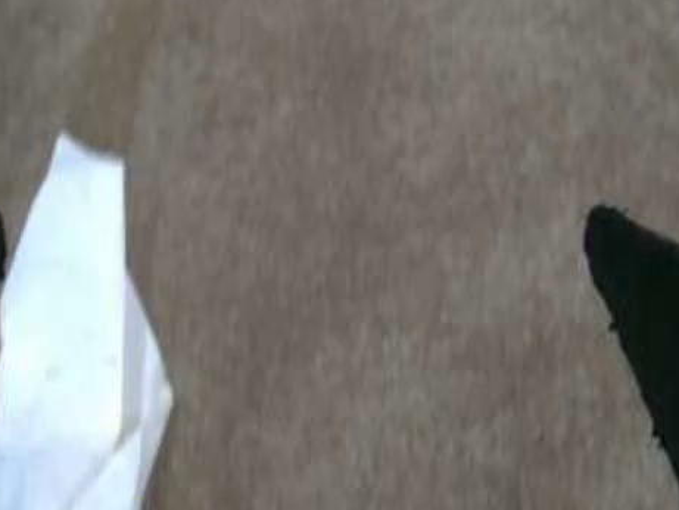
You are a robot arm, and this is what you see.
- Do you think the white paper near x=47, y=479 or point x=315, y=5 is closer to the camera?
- the white paper near x=47, y=479
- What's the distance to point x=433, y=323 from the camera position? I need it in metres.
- approximately 0.287 m
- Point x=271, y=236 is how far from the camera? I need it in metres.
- approximately 0.314 m
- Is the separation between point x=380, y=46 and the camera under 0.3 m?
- no
